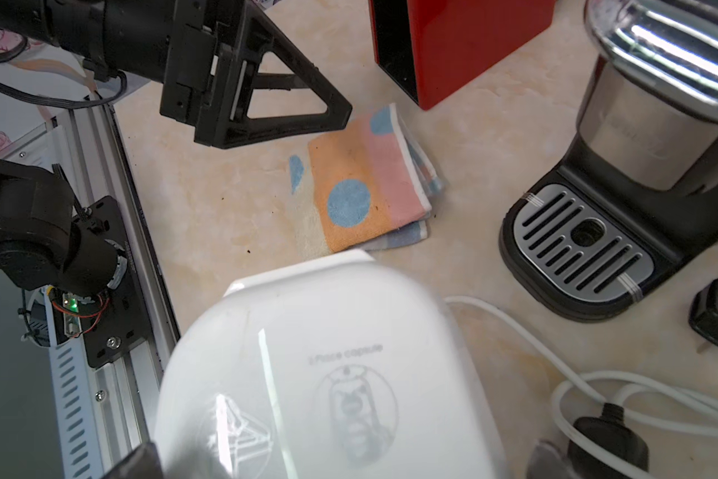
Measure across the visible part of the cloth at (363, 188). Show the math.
Actual span ≈ 15.5 cm
Opposite edges: (291, 218), (430, 162)
Span in pixels = √((430 - 291)² + (218 - 162)²) = 150 px
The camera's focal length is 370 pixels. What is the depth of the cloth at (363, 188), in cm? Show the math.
Distance from the camera = focal length × actual span / span in pixels = 370 × 15.5 / 150 = 38.2 cm
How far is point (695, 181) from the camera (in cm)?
17.0
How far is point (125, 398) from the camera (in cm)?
37.3
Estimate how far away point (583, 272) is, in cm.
30.0
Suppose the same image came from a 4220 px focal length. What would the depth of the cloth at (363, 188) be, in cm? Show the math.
Distance from the camera = focal length × actual span / span in pixels = 4220 × 15.5 / 150 = 436.1 cm
